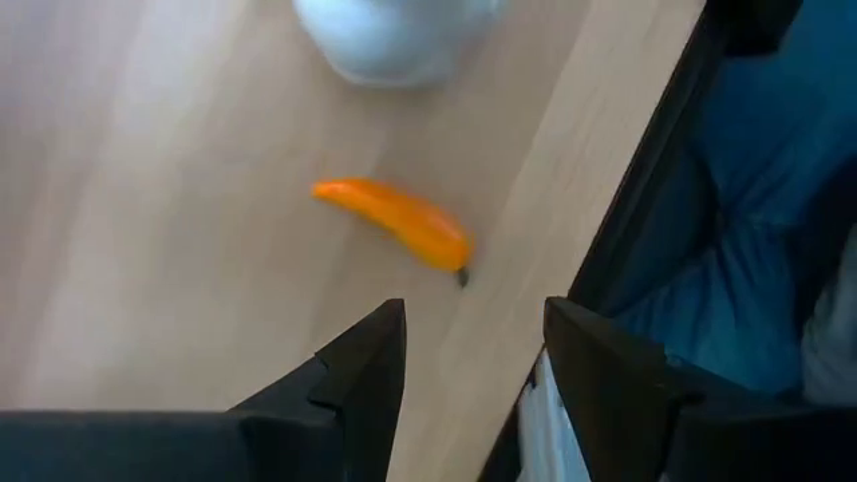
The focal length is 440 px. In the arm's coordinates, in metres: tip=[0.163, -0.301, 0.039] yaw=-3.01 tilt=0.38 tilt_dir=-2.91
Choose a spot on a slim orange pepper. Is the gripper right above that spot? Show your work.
Slim orange pepper: at (421, 225)
Where the gripper would land: (413, 264)
Error right in the picture: about 0.000 m
Error up in the picture: about 0.016 m
Picture right, in the arm's axes = (cos(yaw), sin(yaw)) = (cos(-3.01), sin(-3.01)) = (-0.991, -0.131)
Picture up, in the arm's axes = (-sin(yaw), cos(yaw)) = (0.131, -0.991)
Move = error right * picture right + error up * picture up = 0.000 * (-0.991, -0.131) + 0.016 * (0.131, -0.991) = (0.002, -0.016) m
New position = tip + move = (0.163, -0.301) + (0.002, -0.016) = (0.165, -0.317) m
Length of the move = sqrt(0.002^2 + (-0.016)^2) = 0.016 m
Lined up (within 0.02 m)? 0.016 < 0.02, so yes
